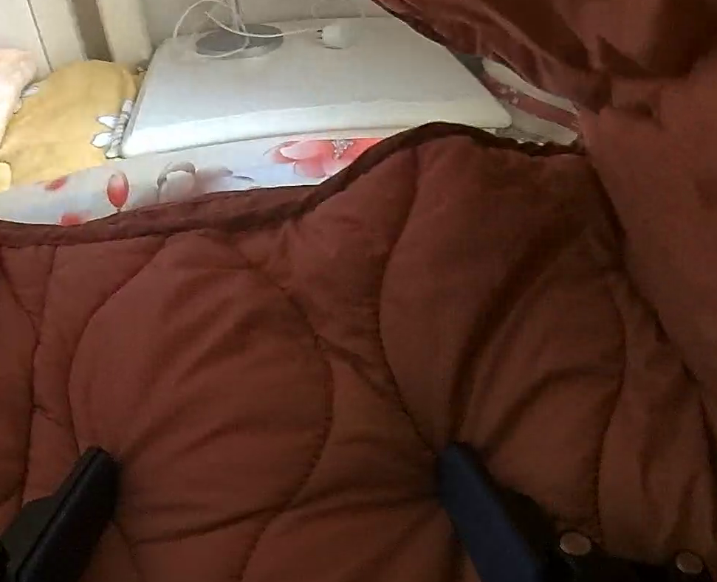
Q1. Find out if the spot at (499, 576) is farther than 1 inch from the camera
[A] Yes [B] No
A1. A

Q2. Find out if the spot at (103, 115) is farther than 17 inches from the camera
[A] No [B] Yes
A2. B

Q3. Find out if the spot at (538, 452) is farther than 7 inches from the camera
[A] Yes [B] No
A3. B

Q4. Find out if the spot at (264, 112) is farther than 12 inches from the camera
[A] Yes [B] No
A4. A

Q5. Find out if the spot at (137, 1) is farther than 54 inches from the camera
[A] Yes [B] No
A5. B

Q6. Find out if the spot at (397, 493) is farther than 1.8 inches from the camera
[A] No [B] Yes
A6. B

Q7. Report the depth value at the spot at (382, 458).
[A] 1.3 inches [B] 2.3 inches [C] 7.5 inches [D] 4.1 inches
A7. D

